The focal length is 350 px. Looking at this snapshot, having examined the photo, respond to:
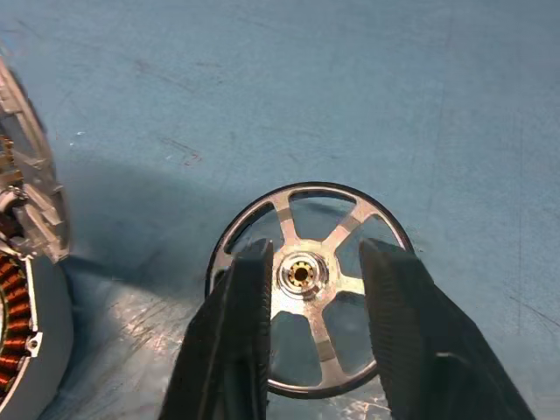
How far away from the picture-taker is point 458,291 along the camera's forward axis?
161mm

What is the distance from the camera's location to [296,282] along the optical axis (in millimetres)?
137

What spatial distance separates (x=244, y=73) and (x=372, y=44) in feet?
0.29

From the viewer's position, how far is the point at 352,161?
0.627 ft

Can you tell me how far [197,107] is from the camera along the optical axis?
0.678 feet

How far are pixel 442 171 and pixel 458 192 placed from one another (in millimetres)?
15

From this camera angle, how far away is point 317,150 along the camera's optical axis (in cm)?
19.4

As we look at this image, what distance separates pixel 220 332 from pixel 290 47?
211 mm

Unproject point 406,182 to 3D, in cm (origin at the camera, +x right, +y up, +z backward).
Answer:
(7.0, 1.6, -18.6)

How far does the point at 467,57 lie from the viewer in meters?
0.23

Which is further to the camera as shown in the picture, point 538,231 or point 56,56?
point 56,56

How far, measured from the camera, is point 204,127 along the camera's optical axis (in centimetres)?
20.0

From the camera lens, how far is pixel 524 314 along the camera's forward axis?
15.8 centimetres

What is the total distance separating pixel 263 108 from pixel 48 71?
0.466 feet

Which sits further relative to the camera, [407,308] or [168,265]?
[168,265]

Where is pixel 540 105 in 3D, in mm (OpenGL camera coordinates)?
(162, 66, -210)

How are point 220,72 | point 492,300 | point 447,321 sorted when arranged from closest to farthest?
1. point 447,321
2. point 492,300
3. point 220,72

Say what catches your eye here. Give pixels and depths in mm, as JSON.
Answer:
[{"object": "spoked rotor", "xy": [306, 288], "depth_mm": 138}]
